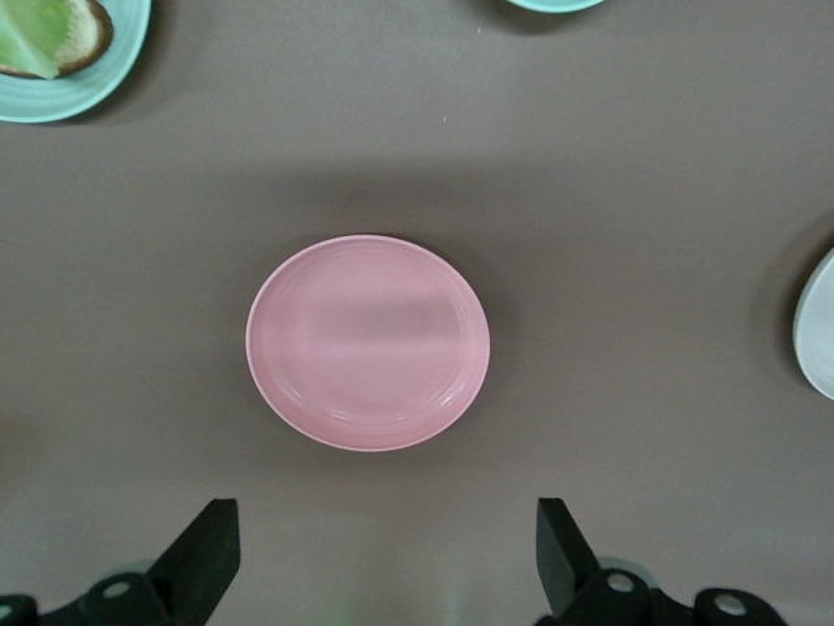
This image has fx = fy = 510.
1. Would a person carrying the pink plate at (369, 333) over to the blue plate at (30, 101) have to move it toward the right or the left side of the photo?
left
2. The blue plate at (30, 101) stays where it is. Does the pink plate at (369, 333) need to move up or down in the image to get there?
up
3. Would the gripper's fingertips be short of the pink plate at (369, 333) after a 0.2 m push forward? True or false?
true
